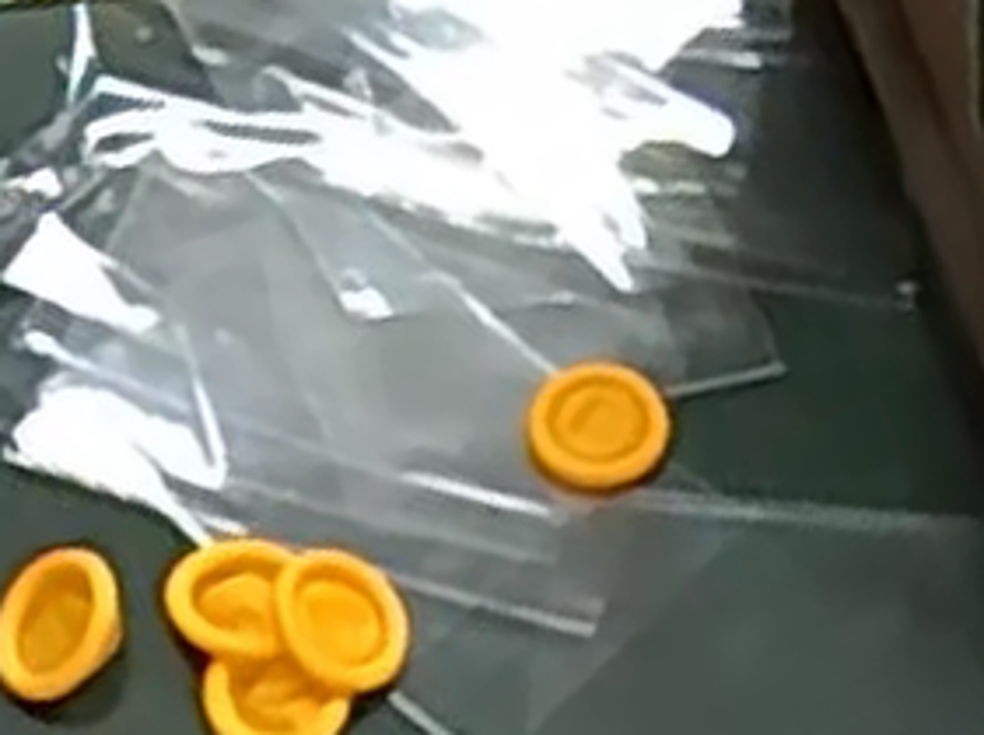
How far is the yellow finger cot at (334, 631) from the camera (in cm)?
33.8
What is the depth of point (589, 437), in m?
0.361
